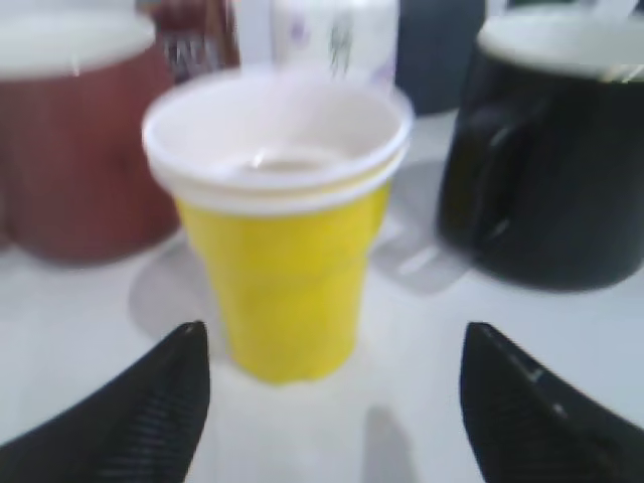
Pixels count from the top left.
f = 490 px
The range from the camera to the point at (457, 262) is 0.23 m.
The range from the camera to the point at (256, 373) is 0.18 m.
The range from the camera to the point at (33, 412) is 0.17 m.
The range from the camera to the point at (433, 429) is 0.16 m.
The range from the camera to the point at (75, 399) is 0.18 m.
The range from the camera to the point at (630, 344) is 0.19 m.
